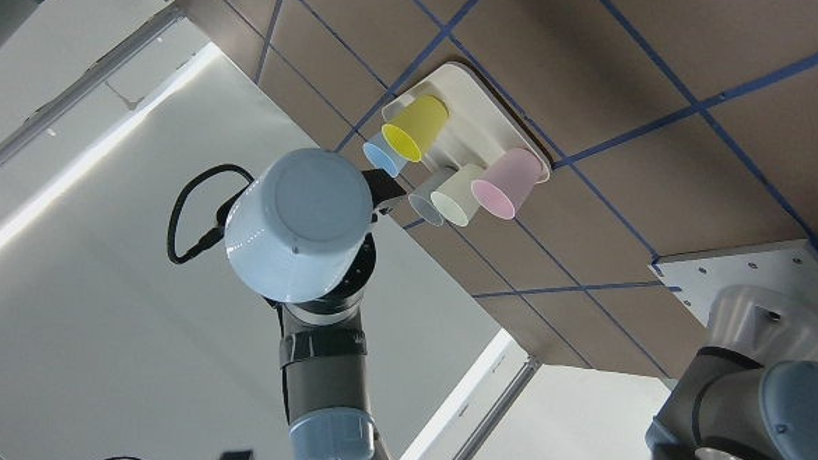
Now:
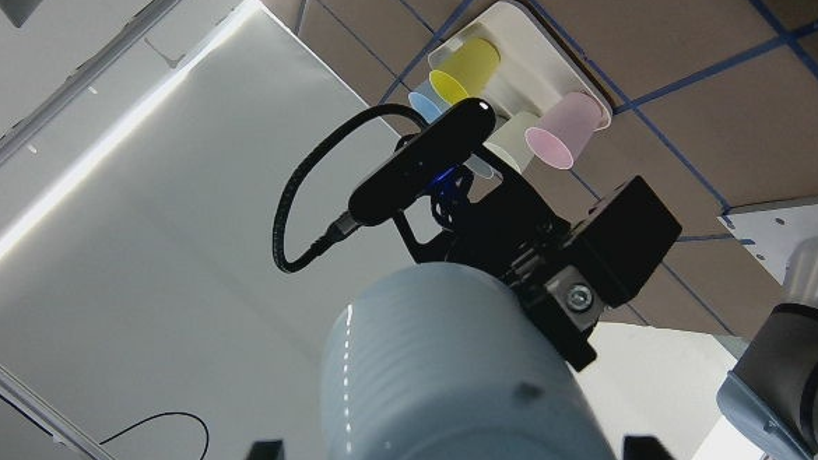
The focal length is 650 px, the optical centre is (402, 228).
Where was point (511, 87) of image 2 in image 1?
[459, 141]
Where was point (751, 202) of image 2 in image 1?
[677, 252]
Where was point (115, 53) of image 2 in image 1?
[75, 97]
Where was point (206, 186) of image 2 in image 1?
[162, 227]
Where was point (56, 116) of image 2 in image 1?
[13, 157]
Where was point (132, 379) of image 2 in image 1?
[78, 424]
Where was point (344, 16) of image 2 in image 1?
[303, 68]
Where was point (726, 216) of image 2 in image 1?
[655, 264]
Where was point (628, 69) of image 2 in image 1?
[563, 128]
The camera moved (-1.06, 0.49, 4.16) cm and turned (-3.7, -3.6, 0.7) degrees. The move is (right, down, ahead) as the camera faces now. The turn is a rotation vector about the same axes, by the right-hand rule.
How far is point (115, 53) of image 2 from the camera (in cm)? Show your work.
Same point in image 1: (75, 97)
Lens distortion: small
Without the rotation = (75, 97) rotated by (3.7, 3.6, -0.7) degrees = (119, 61)
Parallax in y = 61 - 53 = 8 px, too small to triangulate
Depth: about 134.2 cm
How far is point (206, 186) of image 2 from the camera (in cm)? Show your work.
Same point in image 1: (162, 227)
Lens distortion: small
Without the rotation = (162, 227) rotated by (3.7, 3.6, -0.7) degrees = (207, 188)
Parallax in y = 188 - 186 = 2 px, too small to triangulate
Depth: about 243.6 cm
